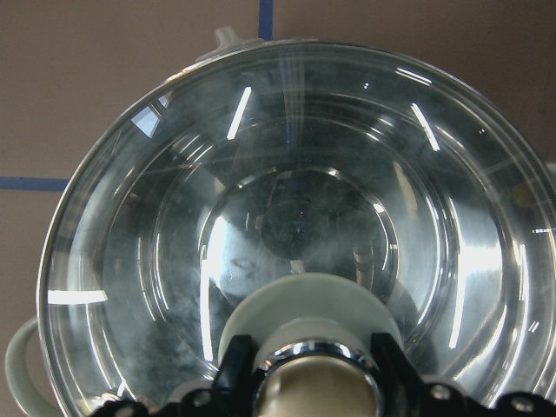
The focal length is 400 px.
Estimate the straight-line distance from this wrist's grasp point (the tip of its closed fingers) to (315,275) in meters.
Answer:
0.032

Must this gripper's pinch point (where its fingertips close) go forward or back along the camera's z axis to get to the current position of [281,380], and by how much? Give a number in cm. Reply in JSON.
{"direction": "back", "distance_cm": 3.8}

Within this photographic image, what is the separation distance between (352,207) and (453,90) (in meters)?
0.096

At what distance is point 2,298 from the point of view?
0.326 m

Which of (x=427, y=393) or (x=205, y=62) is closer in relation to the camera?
(x=427, y=393)

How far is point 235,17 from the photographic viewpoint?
0.286 m

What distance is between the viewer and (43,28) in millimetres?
289

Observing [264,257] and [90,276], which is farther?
[264,257]

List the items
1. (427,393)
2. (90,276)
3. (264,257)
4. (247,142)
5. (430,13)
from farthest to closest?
(430,13) > (264,257) > (247,142) > (90,276) > (427,393)

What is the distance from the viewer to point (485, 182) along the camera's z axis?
19.8cm

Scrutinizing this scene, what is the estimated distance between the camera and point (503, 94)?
0.955 feet

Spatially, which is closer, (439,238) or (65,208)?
(65,208)

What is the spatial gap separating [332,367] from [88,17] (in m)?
0.292

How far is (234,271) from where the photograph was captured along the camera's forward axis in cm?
24.8

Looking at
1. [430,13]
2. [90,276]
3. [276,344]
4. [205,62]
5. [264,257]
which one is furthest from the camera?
[430,13]

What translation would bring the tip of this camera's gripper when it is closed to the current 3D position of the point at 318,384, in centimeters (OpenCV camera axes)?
(0.0, -0.6, -3.8)

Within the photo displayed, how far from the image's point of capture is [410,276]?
248 mm

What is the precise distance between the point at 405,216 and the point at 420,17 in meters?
0.147

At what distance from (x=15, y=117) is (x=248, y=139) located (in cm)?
20.1

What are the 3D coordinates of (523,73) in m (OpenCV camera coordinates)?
(0.173, -0.096, 0.288)

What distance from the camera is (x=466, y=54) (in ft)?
0.942

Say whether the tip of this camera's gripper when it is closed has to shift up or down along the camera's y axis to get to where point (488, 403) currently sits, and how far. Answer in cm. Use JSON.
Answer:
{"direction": "down", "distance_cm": 3.8}

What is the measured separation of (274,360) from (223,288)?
0.128 m

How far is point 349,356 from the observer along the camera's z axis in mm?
125

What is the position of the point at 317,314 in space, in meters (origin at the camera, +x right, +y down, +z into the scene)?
(0.012, 0.040, 0.146)

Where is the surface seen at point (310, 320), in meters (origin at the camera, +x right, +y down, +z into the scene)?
(0.010, 0.041, 0.142)
